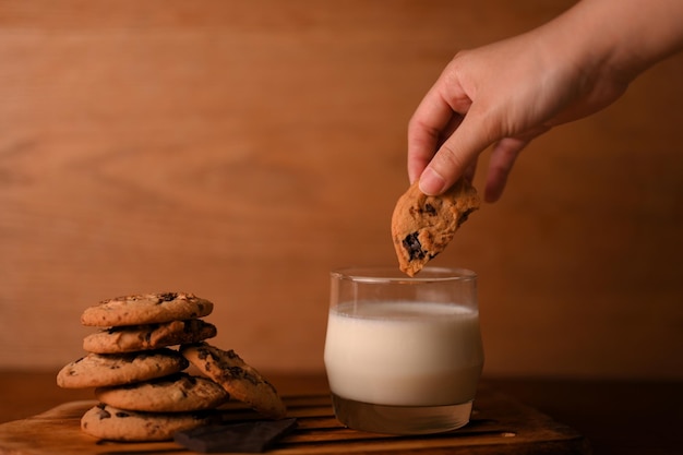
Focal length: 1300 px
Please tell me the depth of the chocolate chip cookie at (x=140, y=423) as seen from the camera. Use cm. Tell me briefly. Looks like 66.1 cm.
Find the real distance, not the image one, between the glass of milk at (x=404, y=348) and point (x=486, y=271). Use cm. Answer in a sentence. The distance is about 30.2 cm.
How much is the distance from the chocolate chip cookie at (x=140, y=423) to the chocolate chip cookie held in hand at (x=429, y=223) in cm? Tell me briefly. Somewhere around 18.4 cm.
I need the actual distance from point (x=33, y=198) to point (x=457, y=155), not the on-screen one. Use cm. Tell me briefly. Straight line: 39.8 cm.
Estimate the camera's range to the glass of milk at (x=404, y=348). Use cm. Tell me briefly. Depth: 67.5 cm.
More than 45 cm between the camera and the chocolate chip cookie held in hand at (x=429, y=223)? yes
